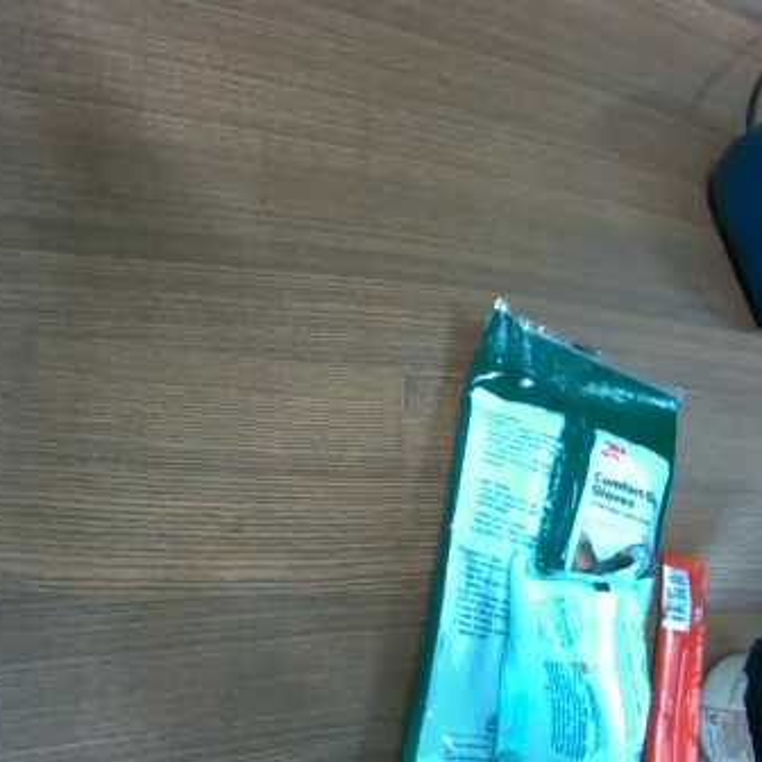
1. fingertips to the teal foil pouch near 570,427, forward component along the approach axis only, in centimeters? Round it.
26 cm.
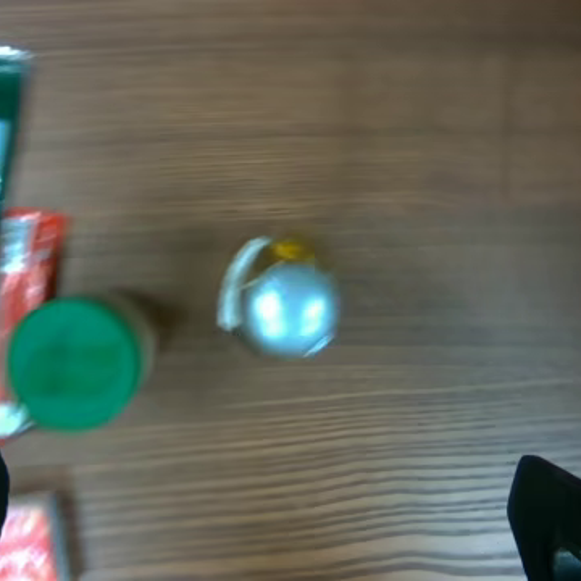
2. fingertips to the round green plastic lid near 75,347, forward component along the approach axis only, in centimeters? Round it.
14 cm.
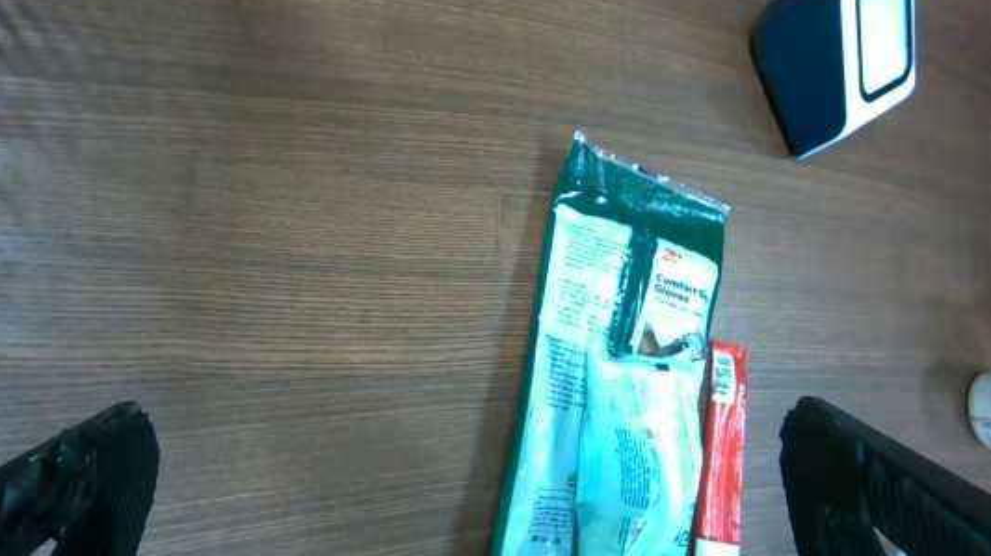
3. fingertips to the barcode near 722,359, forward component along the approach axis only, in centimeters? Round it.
24 cm.
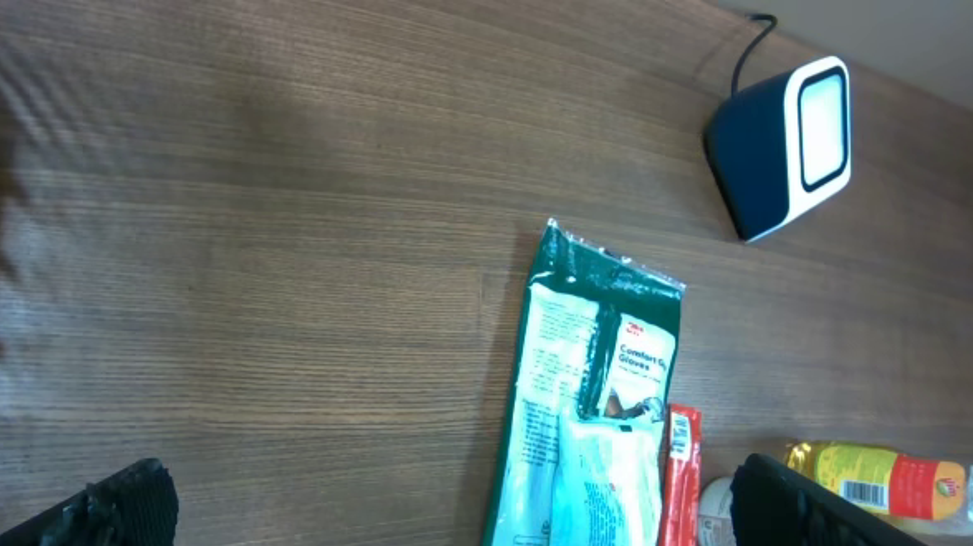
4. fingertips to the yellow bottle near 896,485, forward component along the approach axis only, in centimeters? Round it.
21 cm.
